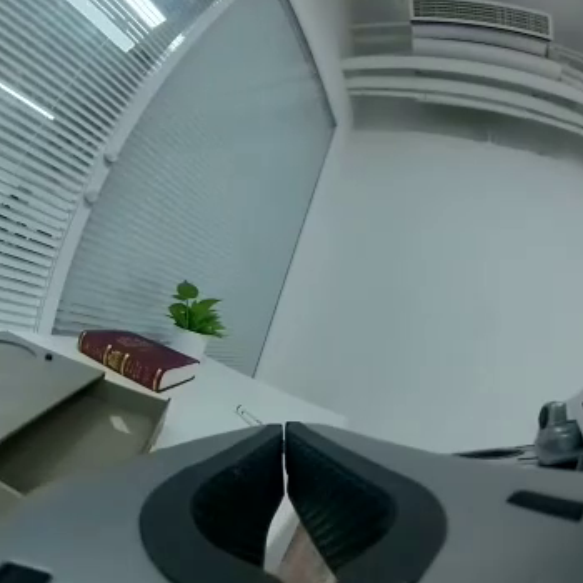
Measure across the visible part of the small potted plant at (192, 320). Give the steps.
Actual span ~ 12.6 cm
Edges: (174, 321), (219, 319)
Span in the image = sqrt((219 - 174)**2 + (321 - 319)**2) = 45 px
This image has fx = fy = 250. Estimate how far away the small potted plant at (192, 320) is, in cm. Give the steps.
Depth = focal length * actual span / span in the image = 250 * 12.6 / 45 = 70.0 cm
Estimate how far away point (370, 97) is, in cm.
172.8
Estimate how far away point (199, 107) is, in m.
0.64
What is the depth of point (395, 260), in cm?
141.1
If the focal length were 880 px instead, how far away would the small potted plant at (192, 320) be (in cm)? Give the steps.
Depth = focal length * actual span / span in the image = 880 * 12.6 / 45 = 246.4 cm
